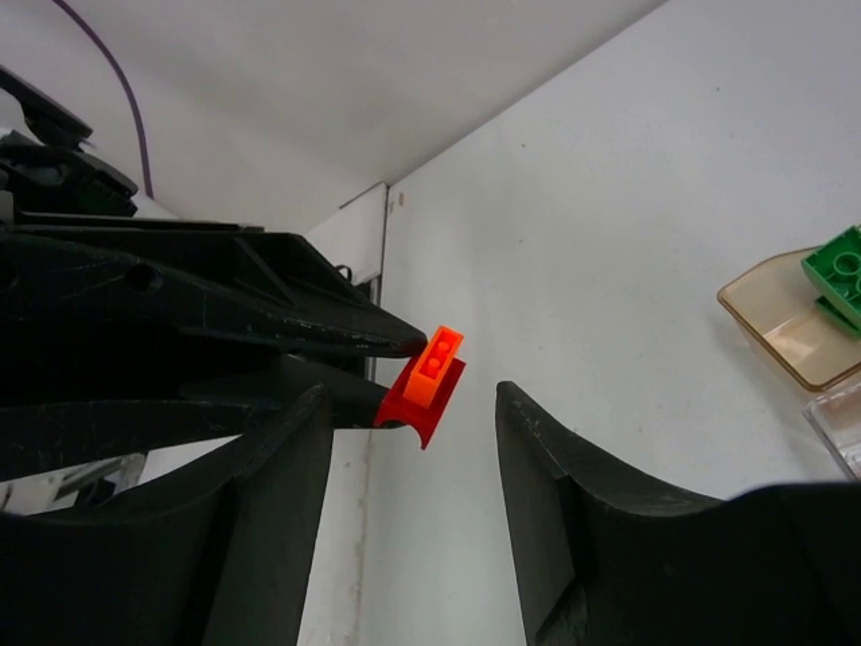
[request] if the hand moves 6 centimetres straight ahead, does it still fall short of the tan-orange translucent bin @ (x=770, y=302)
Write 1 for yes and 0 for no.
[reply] 1
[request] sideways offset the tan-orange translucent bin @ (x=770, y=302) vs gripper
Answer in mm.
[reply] About 209 millimetres to the right.
